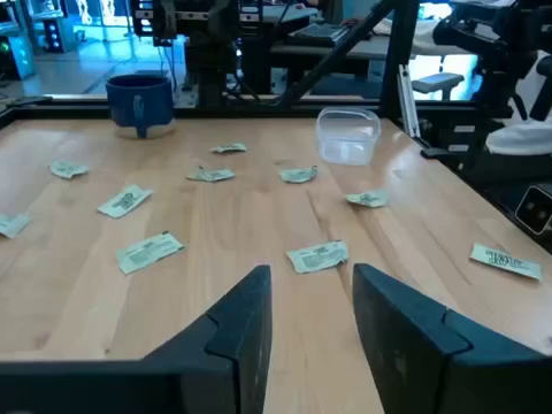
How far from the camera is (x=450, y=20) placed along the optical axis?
0.92 metres

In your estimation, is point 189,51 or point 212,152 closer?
point 212,152

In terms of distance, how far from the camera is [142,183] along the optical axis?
48.7 centimetres

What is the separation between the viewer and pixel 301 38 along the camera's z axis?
1134 millimetres

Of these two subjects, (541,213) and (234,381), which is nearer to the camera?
(234,381)

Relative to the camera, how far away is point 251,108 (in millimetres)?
731

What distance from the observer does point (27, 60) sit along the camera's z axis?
4476 millimetres

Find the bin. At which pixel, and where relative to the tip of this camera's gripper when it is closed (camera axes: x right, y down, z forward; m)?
(347, 136), offset (0.107, -0.136, 0.501)

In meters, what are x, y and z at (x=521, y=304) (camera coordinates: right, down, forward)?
(0.212, 0.084, 0.318)

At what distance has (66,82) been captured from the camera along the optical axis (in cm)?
411.1

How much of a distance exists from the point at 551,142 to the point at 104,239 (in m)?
0.69

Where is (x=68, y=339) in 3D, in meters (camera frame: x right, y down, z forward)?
(-0.153, 0.098, 0.271)

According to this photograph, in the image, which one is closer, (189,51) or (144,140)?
(144,140)

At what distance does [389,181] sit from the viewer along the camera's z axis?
1.701 ft

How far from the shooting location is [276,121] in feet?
2.36

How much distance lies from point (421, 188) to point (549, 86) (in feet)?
1.27

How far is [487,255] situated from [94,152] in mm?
542

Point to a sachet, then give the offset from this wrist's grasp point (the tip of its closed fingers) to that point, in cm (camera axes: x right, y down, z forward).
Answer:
(315,258), offset (2.9, 3.0, 25.4)

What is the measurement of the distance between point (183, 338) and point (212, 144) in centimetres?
56.6
